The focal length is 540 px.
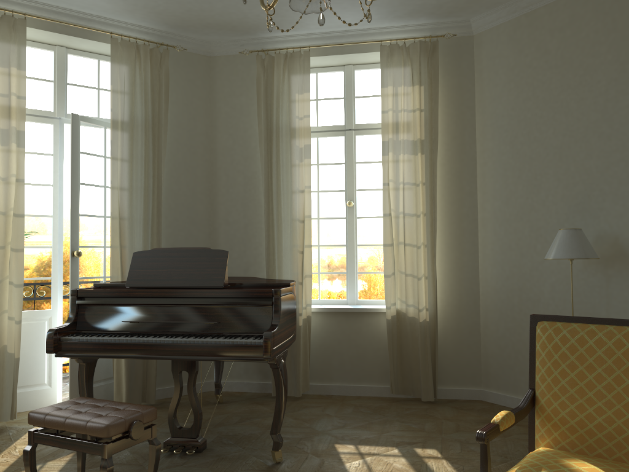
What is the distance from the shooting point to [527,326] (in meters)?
4.75

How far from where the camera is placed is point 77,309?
3.78 metres

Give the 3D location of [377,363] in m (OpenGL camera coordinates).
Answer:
(0.62, -1.25, -5.33)

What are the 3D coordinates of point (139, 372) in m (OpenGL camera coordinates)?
(-1.61, -1.26, -5.03)

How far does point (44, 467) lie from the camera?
3578 mm

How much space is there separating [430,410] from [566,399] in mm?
2665

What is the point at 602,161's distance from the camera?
4238 millimetres

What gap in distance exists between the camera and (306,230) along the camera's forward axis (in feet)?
17.5

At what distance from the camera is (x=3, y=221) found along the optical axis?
447 cm

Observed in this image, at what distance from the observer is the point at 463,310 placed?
205 inches

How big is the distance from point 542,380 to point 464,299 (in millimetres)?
2876

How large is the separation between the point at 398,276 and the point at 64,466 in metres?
3.16

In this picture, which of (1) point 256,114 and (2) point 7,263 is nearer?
(2) point 7,263

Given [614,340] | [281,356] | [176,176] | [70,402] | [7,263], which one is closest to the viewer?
[614,340]

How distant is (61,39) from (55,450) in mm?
3578

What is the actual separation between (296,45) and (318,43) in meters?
0.23

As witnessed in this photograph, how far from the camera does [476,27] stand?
17.1 ft

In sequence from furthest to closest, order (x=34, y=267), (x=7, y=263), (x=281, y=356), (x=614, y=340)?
(x=34, y=267), (x=7, y=263), (x=281, y=356), (x=614, y=340)

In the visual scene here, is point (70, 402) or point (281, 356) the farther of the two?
point (281, 356)

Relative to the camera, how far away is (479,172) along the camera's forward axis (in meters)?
5.20

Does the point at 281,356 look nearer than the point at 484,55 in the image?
Yes

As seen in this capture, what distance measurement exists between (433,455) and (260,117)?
3.47 meters

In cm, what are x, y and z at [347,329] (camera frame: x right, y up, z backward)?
(33, -92, -539)
